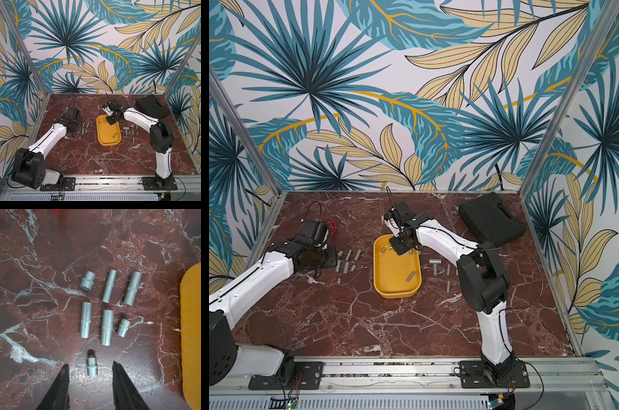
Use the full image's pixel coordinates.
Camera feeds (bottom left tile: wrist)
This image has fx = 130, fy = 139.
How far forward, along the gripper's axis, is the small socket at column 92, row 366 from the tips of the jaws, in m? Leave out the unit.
0.063
